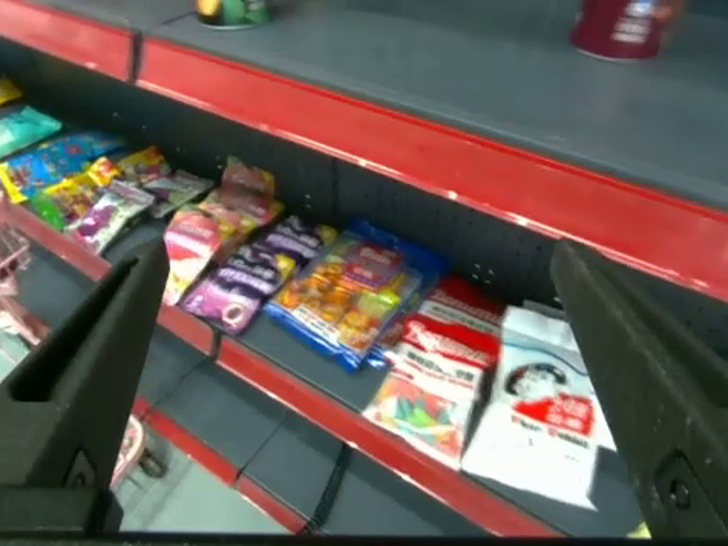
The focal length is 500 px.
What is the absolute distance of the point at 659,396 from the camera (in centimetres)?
9.0

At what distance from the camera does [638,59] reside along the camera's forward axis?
1.289 ft

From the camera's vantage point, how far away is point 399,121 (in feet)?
1.058

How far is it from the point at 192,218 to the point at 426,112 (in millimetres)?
606

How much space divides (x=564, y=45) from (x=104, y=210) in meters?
0.764

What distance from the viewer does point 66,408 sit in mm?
75

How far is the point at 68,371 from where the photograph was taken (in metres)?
0.082

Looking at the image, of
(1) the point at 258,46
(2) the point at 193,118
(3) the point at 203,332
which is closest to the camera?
(1) the point at 258,46

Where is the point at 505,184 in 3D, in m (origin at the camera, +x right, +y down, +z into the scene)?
(0.082, -0.051, 0.305)

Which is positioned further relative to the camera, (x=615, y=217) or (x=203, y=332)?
(x=203, y=332)

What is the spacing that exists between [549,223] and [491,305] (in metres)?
0.473

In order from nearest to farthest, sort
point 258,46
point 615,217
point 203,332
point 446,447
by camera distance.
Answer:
point 615,217
point 258,46
point 446,447
point 203,332

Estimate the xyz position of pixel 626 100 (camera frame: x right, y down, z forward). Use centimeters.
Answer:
(16.9, -11.2, 34.5)

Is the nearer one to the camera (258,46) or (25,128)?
(258,46)

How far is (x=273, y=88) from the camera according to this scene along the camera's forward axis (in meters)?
0.359

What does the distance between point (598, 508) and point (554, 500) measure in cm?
4.7

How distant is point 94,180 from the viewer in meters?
0.941

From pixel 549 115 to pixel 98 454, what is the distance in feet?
1.036

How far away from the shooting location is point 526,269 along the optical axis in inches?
29.23

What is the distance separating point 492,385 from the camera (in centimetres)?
65.3

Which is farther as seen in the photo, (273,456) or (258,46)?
(273,456)

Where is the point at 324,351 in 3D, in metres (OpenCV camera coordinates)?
(-0.053, 0.106, 0.679)

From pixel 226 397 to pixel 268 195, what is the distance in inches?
18.50
